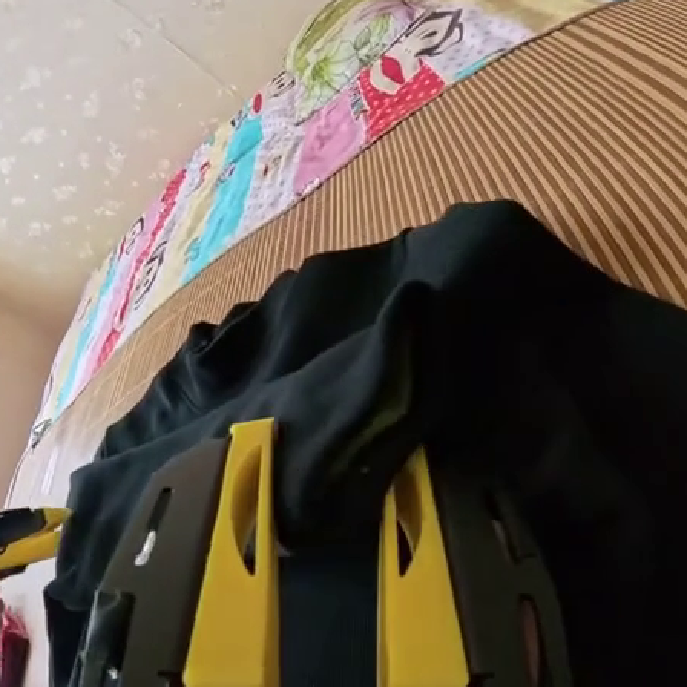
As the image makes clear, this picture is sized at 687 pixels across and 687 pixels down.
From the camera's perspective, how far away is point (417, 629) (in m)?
0.061

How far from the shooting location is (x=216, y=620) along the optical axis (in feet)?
0.197

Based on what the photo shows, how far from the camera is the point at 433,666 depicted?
0.055 meters

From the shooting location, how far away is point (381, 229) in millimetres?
425

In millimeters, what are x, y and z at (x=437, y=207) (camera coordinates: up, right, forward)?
(124, 84, 383)

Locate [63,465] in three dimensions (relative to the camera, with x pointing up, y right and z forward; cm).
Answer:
(-25.2, -64.2, 83.0)

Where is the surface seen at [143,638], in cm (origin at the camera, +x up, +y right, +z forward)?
(-4.7, -3.3, 5.5)

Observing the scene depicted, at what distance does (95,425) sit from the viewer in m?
0.758

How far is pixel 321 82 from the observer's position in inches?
36.03

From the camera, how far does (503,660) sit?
0.179ft

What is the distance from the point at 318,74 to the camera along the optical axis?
3.046 ft

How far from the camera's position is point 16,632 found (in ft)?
1.687
